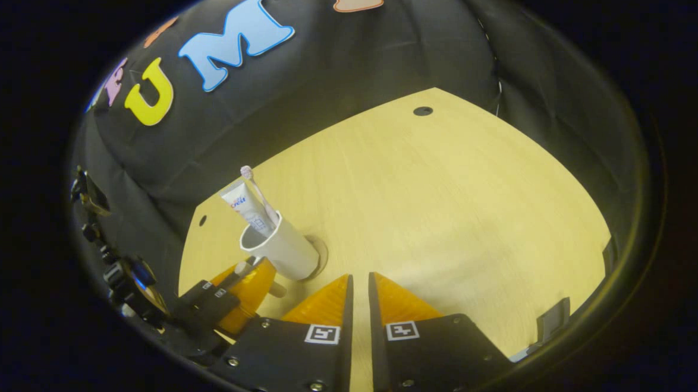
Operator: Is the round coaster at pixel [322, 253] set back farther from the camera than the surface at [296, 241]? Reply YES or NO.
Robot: YES
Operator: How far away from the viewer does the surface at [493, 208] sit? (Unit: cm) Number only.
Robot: 23.5
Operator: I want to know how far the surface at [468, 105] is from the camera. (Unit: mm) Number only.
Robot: 430
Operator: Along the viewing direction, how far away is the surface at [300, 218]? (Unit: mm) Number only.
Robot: 395
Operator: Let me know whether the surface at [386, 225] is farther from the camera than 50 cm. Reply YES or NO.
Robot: NO
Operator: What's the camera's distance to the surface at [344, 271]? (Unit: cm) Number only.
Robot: 27.6
